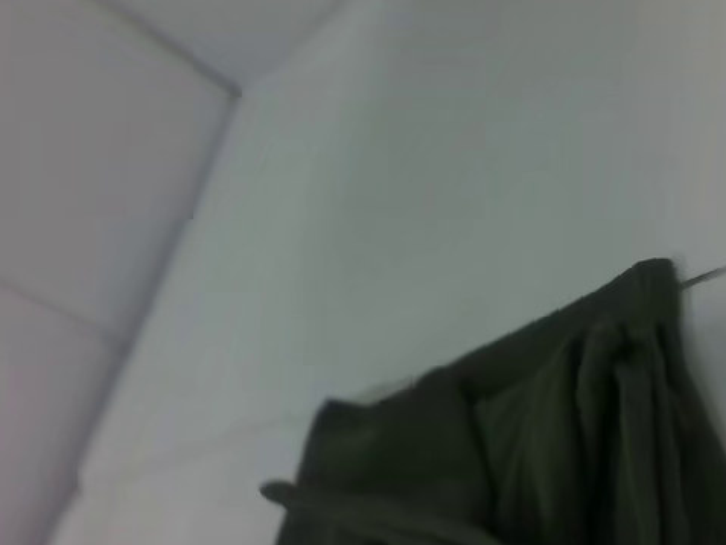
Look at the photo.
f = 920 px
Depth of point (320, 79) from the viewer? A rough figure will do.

About 42 inches

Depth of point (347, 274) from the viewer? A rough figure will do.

About 29 inches

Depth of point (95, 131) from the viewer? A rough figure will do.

About 43 inches

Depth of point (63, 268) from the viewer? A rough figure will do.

About 40 inches

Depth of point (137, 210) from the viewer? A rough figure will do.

About 43 inches

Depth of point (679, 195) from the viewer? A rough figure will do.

About 18 inches

